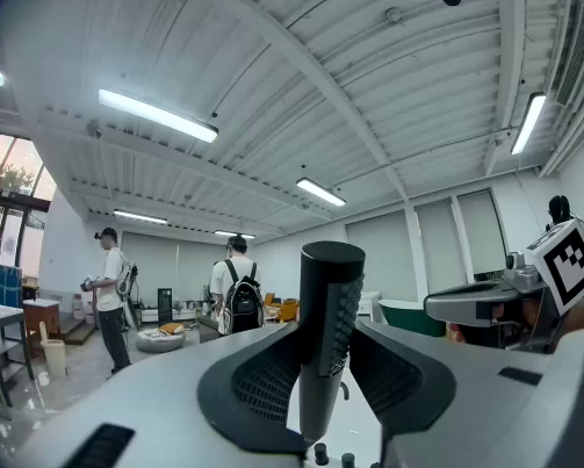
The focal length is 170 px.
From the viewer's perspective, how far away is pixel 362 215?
3.999 meters

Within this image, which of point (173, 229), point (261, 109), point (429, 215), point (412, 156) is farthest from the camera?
point (173, 229)

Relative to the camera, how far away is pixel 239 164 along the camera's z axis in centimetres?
253.3

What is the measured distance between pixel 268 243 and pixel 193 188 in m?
3.600

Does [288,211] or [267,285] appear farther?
[267,285]

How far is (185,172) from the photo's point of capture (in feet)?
8.639

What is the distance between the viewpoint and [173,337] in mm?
2663

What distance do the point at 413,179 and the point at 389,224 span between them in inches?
45.55

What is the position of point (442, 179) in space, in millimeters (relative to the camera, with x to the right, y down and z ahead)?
(2924, -1106, 2578)

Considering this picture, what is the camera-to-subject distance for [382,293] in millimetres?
3425

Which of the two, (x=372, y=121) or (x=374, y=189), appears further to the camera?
(x=374, y=189)

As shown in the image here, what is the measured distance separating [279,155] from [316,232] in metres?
2.925

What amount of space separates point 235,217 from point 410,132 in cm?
435.8

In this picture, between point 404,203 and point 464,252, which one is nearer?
point 464,252

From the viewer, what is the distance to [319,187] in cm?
263.4

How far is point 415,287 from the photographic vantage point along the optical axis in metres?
2.957

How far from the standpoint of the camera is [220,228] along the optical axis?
5.497 m

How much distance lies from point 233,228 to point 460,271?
18.728ft

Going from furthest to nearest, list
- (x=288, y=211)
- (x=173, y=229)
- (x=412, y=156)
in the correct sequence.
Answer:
(x=173, y=229)
(x=288, y=211)
(x=412, y=156)

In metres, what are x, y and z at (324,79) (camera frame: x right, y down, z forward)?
(0.216, -1.254, 1.122)

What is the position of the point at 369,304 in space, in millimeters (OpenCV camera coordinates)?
(1533, 1447, 3135)

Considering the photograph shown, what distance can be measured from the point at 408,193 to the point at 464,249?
1604mm

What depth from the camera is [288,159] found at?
8.134 ft
